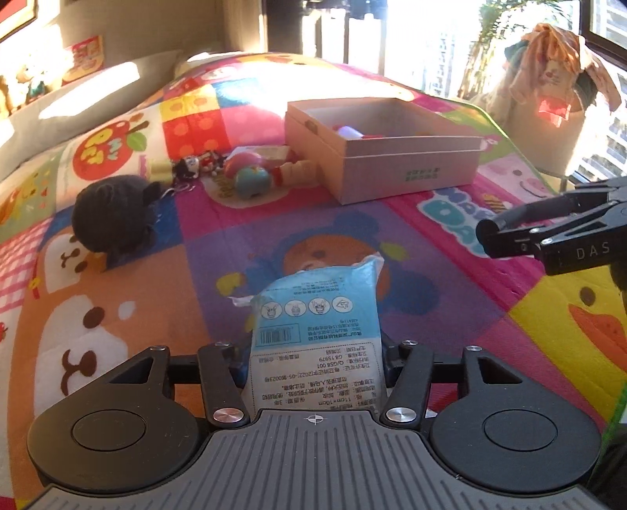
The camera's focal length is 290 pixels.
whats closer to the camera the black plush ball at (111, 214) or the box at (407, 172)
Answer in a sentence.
Of the black plush ball at (111, 214) and the box at (407, 172), the lower depth value goes to the black plush ball.
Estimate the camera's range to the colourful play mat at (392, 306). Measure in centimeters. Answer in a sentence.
The camera sees the colourful play mat at (392, 306) at a depth of 20.0 cm.
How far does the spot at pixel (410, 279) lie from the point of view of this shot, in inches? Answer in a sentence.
The estimated depth of the spot at pixel (410, 279) from the camera is 8.6 in.
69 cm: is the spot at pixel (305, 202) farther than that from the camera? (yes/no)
no
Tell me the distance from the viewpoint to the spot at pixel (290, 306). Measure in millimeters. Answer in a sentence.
From where the picture was taken, the spot at pixel (290, 306) is about 122 mm away.
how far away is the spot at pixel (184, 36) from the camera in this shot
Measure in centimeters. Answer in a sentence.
The camera is separated from the spot at pixel (184, 36) by 107.7 cm.
